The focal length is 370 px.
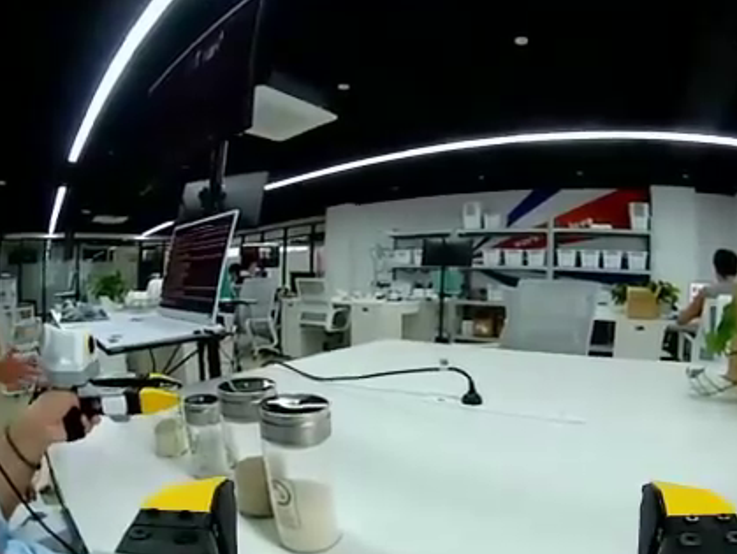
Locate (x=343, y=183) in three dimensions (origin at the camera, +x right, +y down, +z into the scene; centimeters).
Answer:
(-41.1, -144.0, 564.0)

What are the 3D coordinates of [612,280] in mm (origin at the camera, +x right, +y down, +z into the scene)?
(3147, -25, 4084)

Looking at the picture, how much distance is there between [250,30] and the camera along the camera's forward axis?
1.981 ft

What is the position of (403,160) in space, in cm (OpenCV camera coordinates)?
(44.7, -164.3, 506.2)

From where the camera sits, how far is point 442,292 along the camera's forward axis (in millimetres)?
3996

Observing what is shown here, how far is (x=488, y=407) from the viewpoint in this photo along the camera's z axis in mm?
587

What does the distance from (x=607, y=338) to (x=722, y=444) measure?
3227 mm

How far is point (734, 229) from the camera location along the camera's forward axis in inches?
122.38

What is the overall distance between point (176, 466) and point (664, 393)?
2.829ft

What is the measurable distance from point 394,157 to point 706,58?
10.882ft

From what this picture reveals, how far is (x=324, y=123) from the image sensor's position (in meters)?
3.428

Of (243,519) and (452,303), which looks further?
(452,303)

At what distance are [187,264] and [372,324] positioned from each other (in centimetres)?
297.1

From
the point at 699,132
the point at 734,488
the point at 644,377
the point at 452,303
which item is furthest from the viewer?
the point at 452,303

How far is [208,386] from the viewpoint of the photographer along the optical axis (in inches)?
28.06

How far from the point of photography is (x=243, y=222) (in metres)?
2.026

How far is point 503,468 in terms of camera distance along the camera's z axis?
35.8cm

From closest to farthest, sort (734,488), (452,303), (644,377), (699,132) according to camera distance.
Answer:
(734,488) → (644,377) → (699,132) → (452,303)

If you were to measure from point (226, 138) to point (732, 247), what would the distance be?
556.6 cm

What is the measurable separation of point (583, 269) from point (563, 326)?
3540mm

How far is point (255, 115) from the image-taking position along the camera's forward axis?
10.197 feet

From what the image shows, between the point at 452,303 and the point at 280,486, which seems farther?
the point at 452,303

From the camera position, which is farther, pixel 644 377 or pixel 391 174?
pixel 391 174
